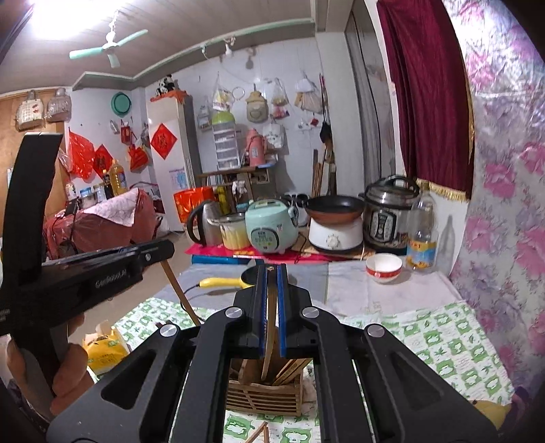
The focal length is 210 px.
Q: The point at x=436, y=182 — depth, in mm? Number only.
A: 617
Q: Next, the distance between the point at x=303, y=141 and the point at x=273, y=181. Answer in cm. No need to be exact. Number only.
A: 57
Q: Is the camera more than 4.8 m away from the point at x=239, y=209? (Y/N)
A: N.
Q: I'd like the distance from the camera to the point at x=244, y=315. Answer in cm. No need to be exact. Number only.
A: 7
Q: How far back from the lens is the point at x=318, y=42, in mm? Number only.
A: 1588
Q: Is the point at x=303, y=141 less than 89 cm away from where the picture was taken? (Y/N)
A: N.
